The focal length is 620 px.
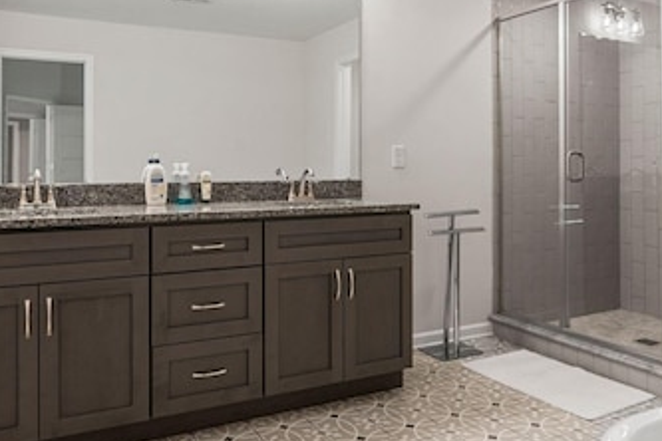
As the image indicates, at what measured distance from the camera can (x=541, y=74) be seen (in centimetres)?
377

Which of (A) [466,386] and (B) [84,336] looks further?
(A) [466,386]

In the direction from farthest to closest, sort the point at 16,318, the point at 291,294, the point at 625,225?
the point at 625,225 > the point at 291,294 > the point at 16,318

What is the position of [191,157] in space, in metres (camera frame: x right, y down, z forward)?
(-0.67, -0.31, 2.99)

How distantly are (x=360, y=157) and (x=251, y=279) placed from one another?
1.16 metres

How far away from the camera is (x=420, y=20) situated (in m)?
3.59

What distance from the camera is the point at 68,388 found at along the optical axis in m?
2.31

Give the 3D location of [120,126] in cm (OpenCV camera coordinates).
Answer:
(-97, -44, 283)

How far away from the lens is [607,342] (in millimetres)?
3407

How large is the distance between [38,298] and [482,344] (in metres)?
2.55

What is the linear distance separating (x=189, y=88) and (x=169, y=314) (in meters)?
1.13

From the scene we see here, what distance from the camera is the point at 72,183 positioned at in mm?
2756

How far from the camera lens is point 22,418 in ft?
7.37

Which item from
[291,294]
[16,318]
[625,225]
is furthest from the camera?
[625,225]

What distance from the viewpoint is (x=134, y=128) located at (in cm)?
285

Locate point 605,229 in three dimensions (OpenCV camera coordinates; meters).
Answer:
(1.59, 0.04, 3.59)

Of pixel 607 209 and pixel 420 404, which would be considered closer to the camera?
pixel 420 404

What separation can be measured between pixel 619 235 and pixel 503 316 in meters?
0.88

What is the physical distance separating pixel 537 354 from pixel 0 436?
107 inches

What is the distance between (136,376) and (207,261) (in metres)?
0.49

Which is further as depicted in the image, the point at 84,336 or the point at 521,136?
the point at 521,136

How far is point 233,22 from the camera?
3.06 m

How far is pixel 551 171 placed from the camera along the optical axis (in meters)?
3.73
